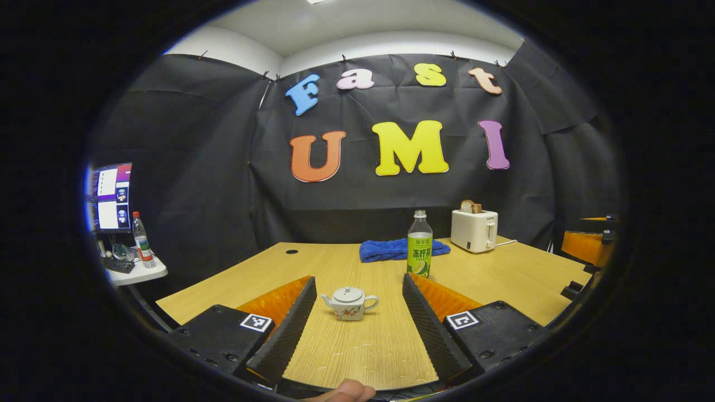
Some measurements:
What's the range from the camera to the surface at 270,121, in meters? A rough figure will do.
0.87m

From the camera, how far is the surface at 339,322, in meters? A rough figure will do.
0.26m

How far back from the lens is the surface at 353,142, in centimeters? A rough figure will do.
81cm

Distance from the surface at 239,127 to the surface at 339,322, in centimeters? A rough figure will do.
110cm

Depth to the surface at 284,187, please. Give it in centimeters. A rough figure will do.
85cm

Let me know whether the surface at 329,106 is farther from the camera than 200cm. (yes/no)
No

